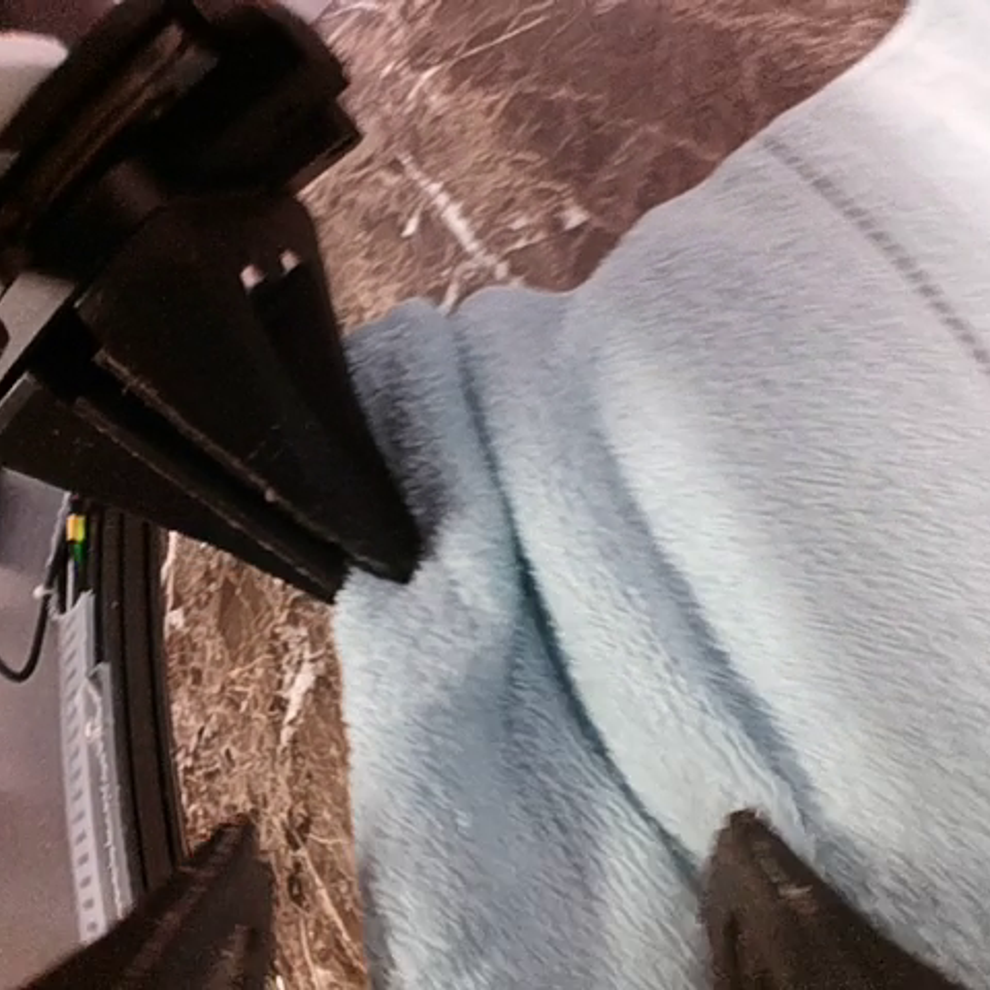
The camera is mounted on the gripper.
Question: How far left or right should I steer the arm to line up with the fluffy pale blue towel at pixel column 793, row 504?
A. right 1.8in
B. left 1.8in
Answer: A

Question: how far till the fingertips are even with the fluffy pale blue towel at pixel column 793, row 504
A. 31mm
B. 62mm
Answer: A

